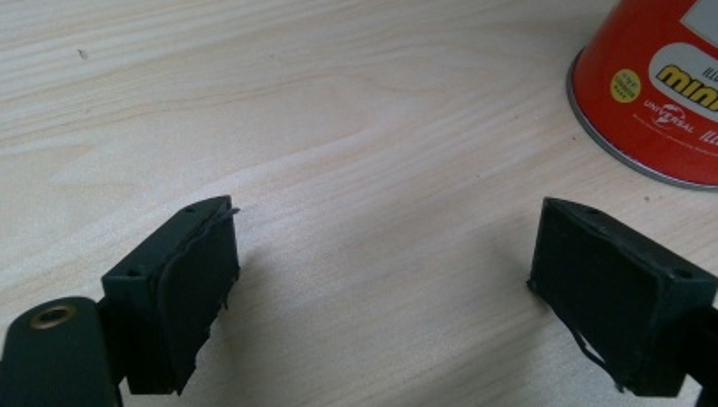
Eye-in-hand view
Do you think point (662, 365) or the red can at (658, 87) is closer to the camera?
point (662, 365)
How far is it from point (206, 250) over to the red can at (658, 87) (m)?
approx. 0.120 m
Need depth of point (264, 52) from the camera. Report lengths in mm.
approx. 142 mm
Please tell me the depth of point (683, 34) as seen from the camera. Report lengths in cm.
approx. 9.2 cm
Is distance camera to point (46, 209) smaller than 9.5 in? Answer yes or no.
yes
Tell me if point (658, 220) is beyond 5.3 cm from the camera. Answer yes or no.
yes
